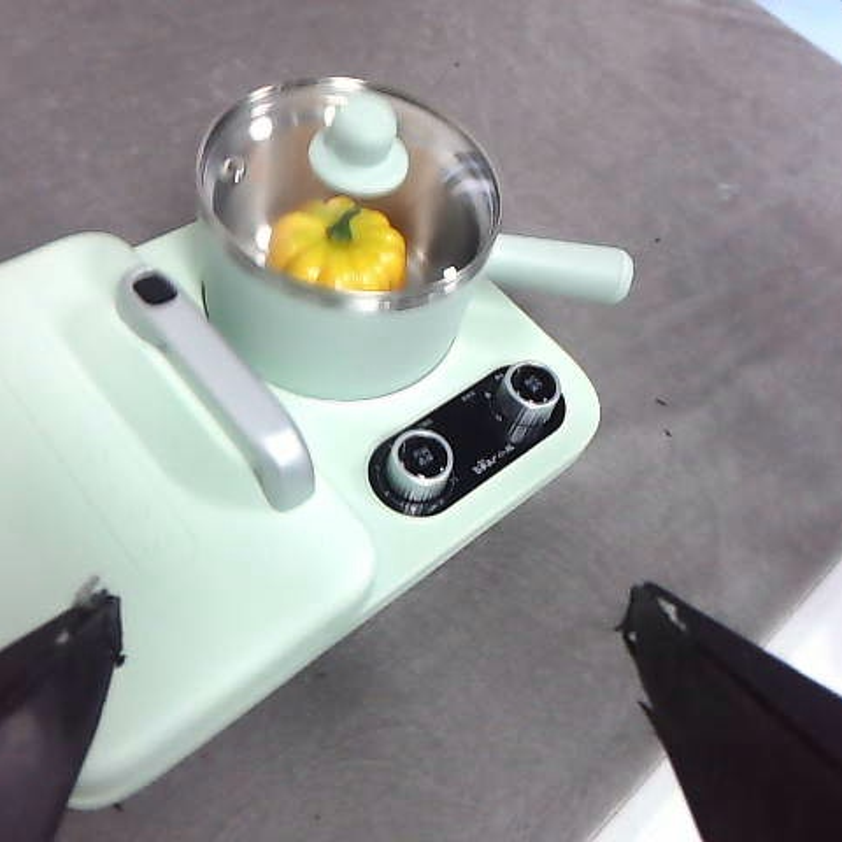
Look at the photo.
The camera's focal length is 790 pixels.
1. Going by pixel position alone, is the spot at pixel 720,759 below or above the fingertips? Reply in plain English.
The spot at pixel 720,759 appears below the fingertips in the image.
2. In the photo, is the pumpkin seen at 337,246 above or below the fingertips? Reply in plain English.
In the photo, the pumpkin seen at 337,246 is above the fingertips.
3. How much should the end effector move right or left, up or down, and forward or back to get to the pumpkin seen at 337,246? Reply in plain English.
Approximately 0.9 inches left, 0.4 inches up and 13.1 inches forward.
